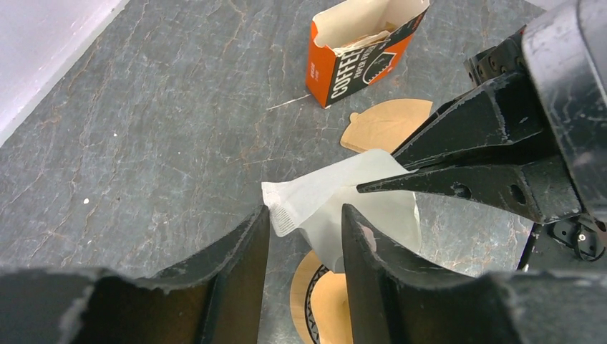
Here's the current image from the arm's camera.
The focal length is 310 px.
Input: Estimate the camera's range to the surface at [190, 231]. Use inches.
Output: 16.1 inches
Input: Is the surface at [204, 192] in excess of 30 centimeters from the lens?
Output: yes
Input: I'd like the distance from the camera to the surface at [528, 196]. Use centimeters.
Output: 10.2 centimeters
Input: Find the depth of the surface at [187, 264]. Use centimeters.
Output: 8.0 centimeters
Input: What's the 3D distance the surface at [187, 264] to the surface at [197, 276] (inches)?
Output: 0.5 inches
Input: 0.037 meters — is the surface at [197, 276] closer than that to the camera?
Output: no
